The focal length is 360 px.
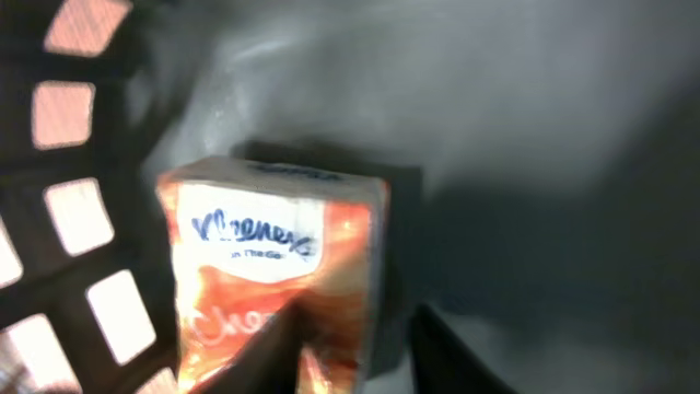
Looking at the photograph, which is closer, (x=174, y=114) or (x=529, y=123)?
(x=529, y=123)

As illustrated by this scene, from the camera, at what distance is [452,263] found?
0.097 meters

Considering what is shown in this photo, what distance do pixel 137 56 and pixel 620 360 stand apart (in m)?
0.150

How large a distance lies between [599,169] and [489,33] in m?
0.040

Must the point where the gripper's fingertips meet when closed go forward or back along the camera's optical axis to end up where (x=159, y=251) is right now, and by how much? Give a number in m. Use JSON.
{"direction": "forward", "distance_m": 0.020}

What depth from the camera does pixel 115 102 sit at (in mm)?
97

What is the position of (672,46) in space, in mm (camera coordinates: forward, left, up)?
(70, -64, 30)

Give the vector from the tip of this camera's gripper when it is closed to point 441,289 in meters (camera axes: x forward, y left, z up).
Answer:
(0.005, -0.026, 0.008)

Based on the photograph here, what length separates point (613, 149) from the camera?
0.079 meters

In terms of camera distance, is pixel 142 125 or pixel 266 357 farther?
pixel 142 125

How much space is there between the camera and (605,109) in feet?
0.252

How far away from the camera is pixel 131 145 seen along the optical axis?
105 mm

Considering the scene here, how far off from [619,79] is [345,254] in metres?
0.069

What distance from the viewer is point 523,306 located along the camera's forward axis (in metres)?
0.095

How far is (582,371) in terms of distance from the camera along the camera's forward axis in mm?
96

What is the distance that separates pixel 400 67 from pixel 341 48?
0.050 ft

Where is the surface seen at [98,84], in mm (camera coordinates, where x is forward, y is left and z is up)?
(91, 66, 29)

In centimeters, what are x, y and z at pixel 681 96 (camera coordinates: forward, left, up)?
(7.3, -6.8, 2.1)

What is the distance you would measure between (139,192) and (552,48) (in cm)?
11.8

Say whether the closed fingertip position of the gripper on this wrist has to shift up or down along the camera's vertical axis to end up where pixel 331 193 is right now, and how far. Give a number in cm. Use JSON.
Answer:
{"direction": "up", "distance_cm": 3.5}

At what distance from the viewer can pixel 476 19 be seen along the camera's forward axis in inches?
3.03

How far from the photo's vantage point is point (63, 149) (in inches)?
3.55

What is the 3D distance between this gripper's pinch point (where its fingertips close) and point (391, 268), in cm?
1.9

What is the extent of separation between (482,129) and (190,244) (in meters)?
0.074

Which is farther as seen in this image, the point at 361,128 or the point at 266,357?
the point at 361,128
